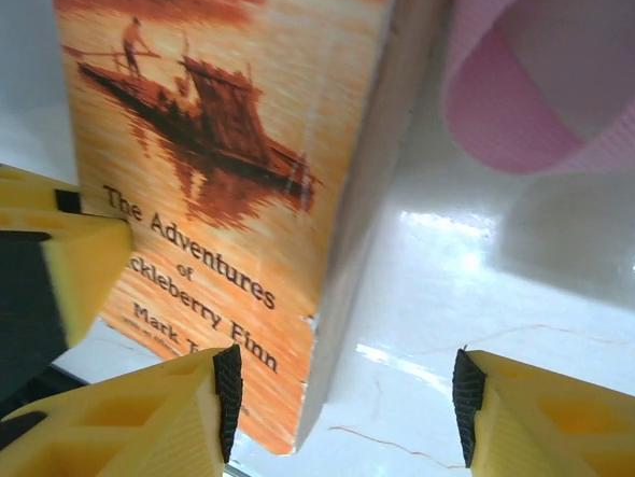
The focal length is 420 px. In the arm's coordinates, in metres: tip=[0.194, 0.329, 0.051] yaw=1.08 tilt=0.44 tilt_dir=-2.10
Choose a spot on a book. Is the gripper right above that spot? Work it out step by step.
Book: pixel (242, 89)
Spot straight below the gripper: (405, 277)
Gap right in the picture ≈ -0.032 m
Gap up in the picture ≈ 0.056 m
Picture right, in the arm's axes = (cos(yaw), sin(yaw)) = (cos(1.08), sin(1.08)) = (0.471, 0.882)
Picture up, in the arm's axes = (-sin(yaw), cos(yaw)) = (-0.882, 0.471)
Move = gap right × picture right + gap up × picture up = -0.032 × (0.471, 0.882) + 0.056 × (-0.882, 0.471) = (-0.064, -0.002) m
Target = tip + move = (0.194, 0.329) + (-0.064, -0.002) = (0.130, 0.327) m
Distance to move = √((-0.064)² + (-0.002)²) = 0.064 m
Lined up (within 0.02 m)? 0.064 ≥ 0.02, so no
